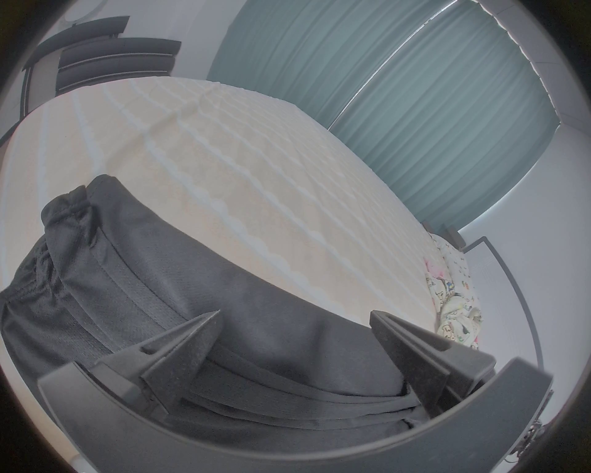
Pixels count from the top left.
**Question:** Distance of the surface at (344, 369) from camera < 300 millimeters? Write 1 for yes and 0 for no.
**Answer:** 1

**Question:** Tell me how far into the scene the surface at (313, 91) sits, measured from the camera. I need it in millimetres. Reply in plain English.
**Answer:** Roughly 1125 millimeters from the viewpoint.

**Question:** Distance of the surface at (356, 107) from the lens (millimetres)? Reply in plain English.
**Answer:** 1090 millimeters, roughly.

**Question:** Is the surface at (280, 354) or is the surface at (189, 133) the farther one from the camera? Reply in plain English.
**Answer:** Looks like the surface at (189, 133).

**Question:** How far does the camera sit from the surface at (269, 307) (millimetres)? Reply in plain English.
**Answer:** Looks like 122 millimeters.

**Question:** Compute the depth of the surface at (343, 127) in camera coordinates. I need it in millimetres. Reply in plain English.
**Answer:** About 1228 millimeters.

